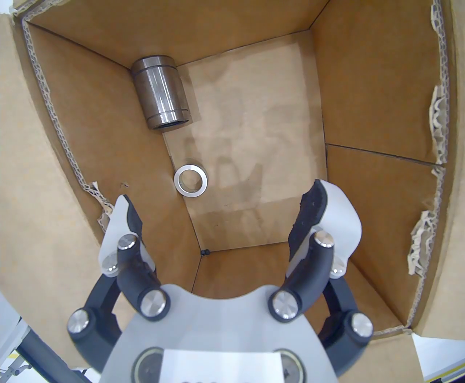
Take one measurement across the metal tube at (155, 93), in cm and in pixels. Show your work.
Real size ~ 5.3 cm
Opposite edges: (138, 99), (182, 85)
Size in pixels = sqrt((182 - 138)**2 + (99 - 85)**2) = 46 px
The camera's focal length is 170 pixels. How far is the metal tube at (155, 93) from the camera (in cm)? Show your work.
Distance = focal length * real size / size in pixels = 170 * 5.3 / 46 = 19.6 cm
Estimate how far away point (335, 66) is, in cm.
15.9
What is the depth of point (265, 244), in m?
0.281
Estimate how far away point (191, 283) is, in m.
0.228
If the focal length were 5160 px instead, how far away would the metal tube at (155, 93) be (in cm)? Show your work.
Distance = focal length * real size / size in pixels = 5160 * 5.3 / 46 = 594.5 cm
